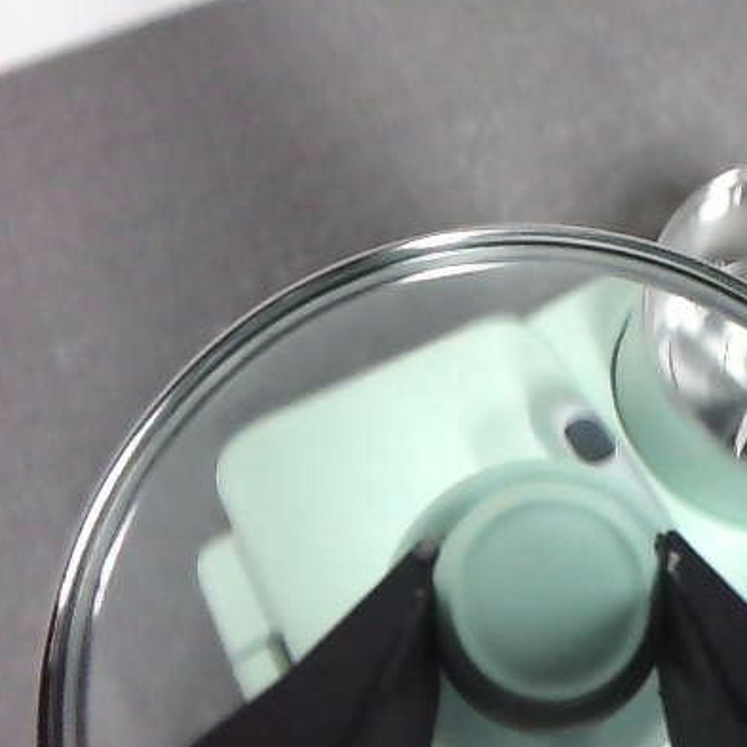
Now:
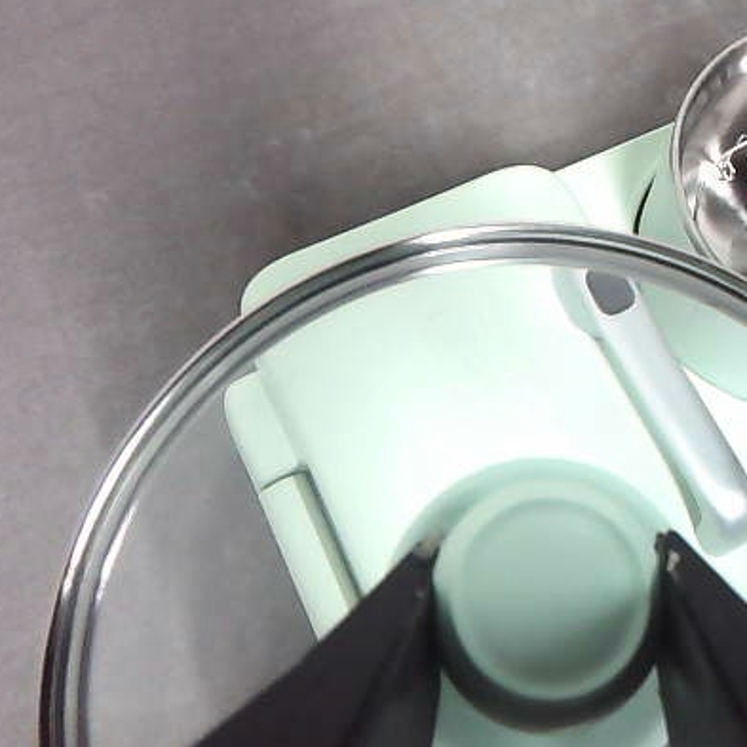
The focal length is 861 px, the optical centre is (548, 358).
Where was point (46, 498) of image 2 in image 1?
[15, 670]
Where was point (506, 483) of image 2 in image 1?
moved
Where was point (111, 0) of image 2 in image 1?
[84, 148]
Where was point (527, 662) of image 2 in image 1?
moved
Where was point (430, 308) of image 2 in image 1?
[405, 462]
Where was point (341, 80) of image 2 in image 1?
[315, 217]
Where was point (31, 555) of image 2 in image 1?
[0, 733]
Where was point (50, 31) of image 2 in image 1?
[23, 182]
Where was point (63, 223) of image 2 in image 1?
[35, 377]
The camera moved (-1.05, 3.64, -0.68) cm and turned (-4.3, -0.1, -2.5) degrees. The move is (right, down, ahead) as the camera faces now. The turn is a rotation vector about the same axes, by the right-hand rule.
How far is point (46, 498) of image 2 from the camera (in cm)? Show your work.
Match in image 1: (15, 670)
Lens distortion: small
Corrected for the turn = (15, 670) rotated by (4.3, 0.1, 2.5) degrees = (18, 576)
Disparity in y = 576 - 498 = 78 px
Pixels from centre = 576 - 358 = 218 px
Depth = (focal length * move down - pixels from centre * move ahead) / disparity = (861 * 3.64 - 218 * (-0.68)) / 78 = (3134.04 - (-148.24)) / 78 = 3282.28 / 78 = 42.1 cm
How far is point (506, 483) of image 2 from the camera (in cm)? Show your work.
Match in image 1: it moved, so can't triangulate
Estimated depth ≈ 11.0 cm
